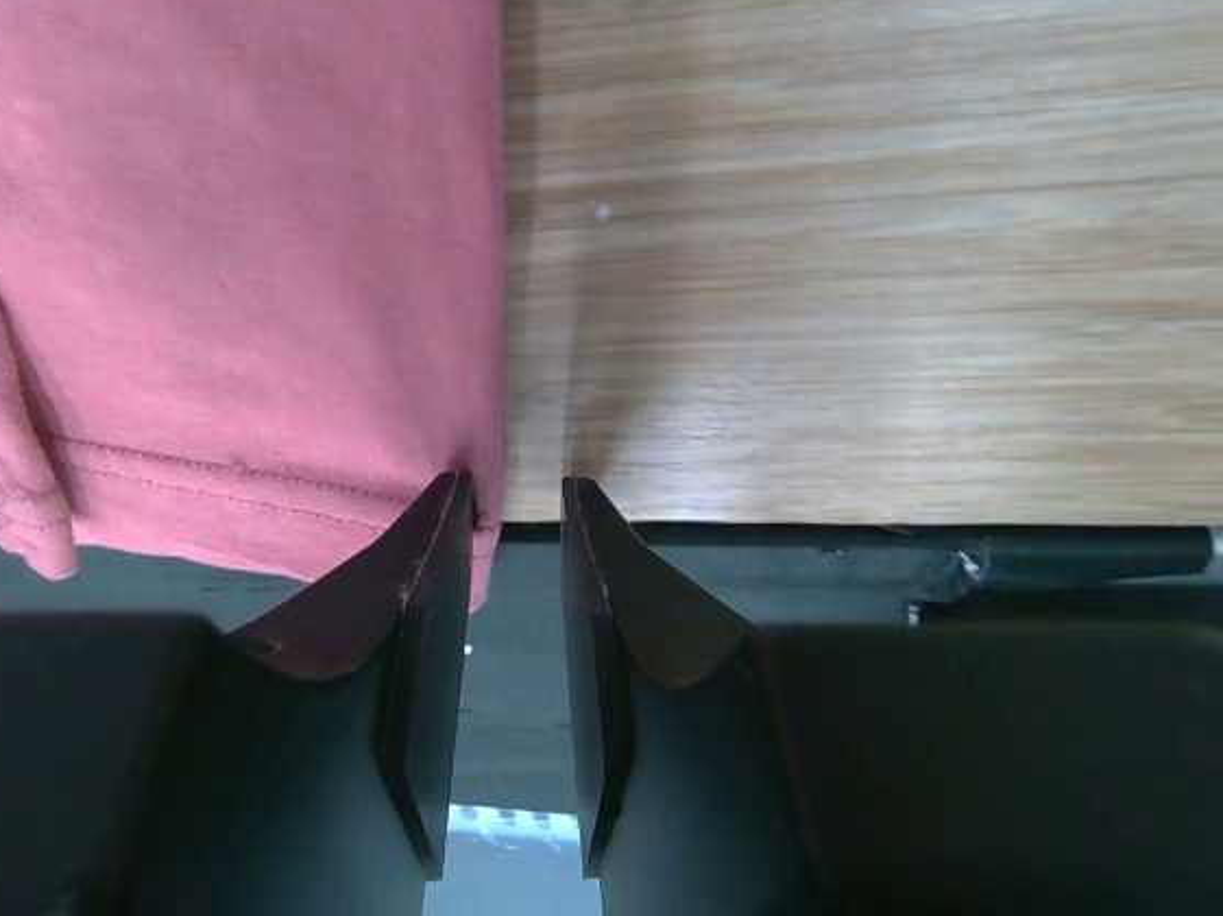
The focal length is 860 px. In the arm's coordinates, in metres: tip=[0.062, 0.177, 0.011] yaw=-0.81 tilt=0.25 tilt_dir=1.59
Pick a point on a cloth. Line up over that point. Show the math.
Cloth: pixel (168, 230)
Where the gripper would land: (519, 471)
Offset right in the image ≈ -0.051 m
Offset up in the image ≈ 0.046 m
Image right, in the arm's axes = (cos(yaw), sin(yaw)) = (cos(-0.81), sin(-0.81)) = (0.689, -0.724)
Image up, in the arm's axes = (-sin(yaw), cos(yaw)) = (0.724, 0.689)
Move = offset right × image right + offset up × image up = -0.051 × (0.689, -0.724) + 0.046 × (0.724, 0.689) = (-0.002, 0.069) m
Goal = tip + move = (0.062, 0.177) + (-0.002, 0.069) = (0.060, 0.246) m
Distance to move = √((-0.002)² + 0.069²) = 0.069 m
Already lined up (within 0.02 m)? 0.069 ≥ 0.02, so no
